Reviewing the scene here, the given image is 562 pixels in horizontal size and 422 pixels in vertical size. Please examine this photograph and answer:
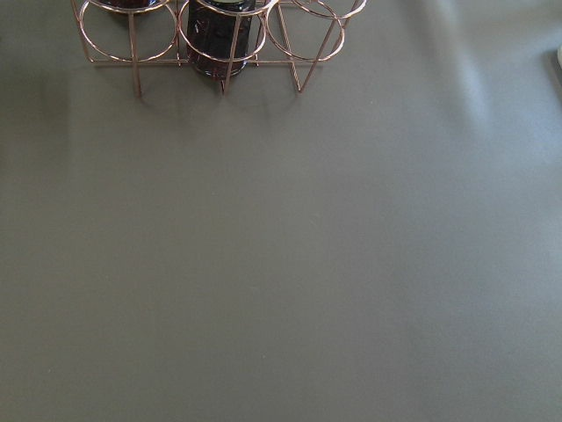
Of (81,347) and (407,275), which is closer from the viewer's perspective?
(81,347)

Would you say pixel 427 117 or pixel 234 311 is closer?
pixel 234 311

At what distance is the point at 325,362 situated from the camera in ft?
1.239

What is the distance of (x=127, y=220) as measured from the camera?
1.229ft

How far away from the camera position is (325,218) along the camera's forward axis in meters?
0.425

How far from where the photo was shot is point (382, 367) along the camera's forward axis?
0.389 meters

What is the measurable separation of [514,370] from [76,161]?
48.3 centimetres

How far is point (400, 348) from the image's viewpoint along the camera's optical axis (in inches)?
15.73

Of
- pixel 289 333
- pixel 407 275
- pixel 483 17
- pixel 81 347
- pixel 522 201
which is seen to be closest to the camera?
pixel 81 347

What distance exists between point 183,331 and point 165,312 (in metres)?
0.023

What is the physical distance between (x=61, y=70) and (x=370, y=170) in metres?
0.336

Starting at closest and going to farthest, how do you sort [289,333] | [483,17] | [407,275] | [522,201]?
[289,333] → [407,275] → [522,201] → [483,17]

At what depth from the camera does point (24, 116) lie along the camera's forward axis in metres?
0.381

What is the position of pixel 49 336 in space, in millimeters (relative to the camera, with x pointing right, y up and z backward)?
(-188, -99, -330)

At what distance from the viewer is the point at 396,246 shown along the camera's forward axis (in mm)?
435

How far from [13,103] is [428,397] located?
48.3cm

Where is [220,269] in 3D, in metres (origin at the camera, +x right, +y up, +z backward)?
(-0.057, -0.052, -0.381)

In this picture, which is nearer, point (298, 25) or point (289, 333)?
point (289, 333)

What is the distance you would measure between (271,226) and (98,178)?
0.553 ft

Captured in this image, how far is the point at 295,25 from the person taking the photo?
498mm

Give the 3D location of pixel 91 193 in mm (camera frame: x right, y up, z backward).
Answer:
(-174, 18, -374)

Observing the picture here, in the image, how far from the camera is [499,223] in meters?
0.479

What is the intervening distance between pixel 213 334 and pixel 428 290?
0.226 m
